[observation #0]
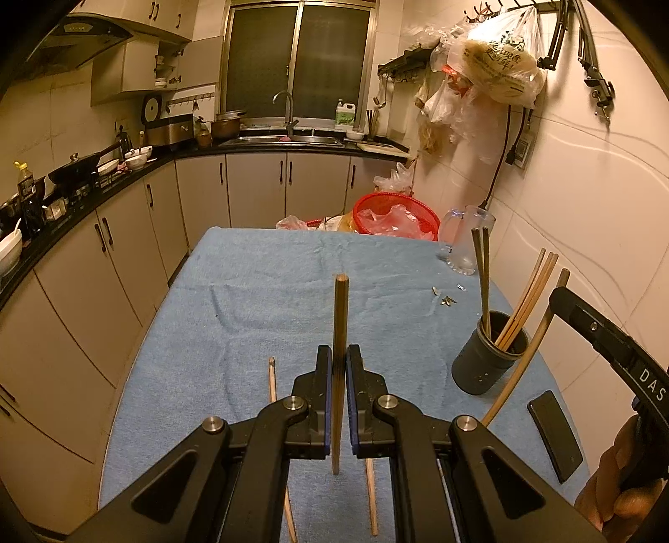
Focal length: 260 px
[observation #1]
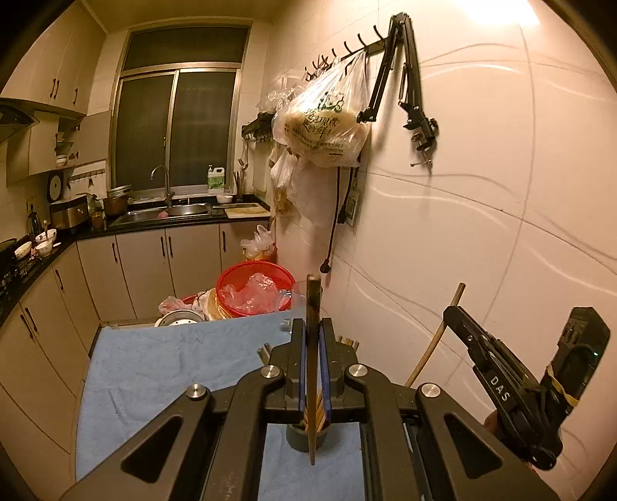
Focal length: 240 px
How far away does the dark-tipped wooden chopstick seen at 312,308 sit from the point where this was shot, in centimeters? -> Approximately 10.9 cm.
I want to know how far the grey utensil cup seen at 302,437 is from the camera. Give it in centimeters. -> Approximately 31.1 cm.
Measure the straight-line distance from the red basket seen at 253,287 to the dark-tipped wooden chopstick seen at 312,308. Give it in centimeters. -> Roughly 81.8 cm in a straight line.
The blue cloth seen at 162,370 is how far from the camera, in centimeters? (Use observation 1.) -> That's 45.0 cm.
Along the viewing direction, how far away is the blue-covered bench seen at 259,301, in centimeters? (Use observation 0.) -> About 41.4 cm from the camera.
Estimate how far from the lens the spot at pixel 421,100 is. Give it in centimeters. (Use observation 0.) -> Approximately 98.4 cm.
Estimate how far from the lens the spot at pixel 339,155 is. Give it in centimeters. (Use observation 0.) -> 133.3 cm.
